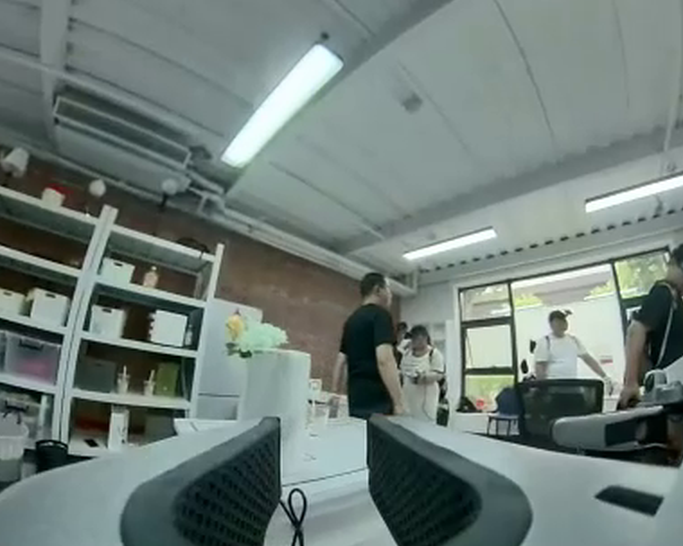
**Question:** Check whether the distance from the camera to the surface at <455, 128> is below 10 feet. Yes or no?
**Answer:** yes

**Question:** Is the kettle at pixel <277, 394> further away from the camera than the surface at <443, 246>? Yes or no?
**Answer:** no

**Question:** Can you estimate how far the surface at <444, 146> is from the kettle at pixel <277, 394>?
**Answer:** Approximately 8.1 feet.

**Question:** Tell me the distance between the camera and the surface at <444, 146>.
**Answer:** About 7.3 feet.

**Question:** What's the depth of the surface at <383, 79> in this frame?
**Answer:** Depth: 5.5 feet.

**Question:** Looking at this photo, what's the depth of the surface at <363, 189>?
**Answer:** I'd say 9.6 feet.

